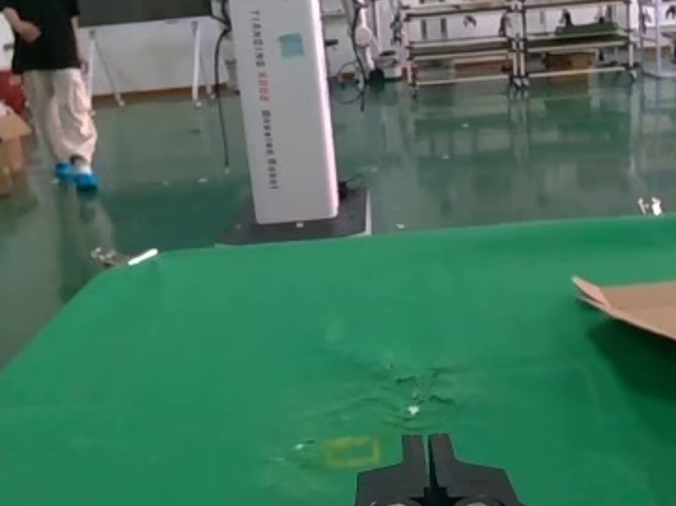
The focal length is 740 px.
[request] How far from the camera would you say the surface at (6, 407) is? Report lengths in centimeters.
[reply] Around 62 cm.
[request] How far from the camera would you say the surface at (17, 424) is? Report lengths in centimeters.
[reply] Around 59 cm.
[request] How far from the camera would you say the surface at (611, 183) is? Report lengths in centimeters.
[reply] Around 334 cm.
